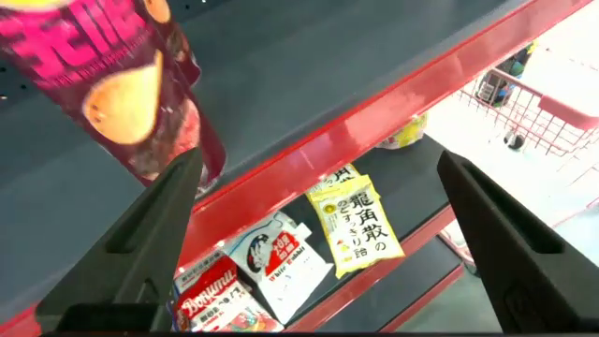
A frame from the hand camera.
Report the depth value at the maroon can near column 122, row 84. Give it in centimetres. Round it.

~15cm

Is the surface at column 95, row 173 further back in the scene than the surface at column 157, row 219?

Yes

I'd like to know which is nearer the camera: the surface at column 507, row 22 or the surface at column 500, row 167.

The surface at column 507, row 22

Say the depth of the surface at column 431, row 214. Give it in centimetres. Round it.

~61cm

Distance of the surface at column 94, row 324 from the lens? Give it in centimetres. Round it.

~6cm

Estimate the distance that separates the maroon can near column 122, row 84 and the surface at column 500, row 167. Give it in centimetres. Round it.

~137cm

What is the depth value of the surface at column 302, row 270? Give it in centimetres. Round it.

~56cm

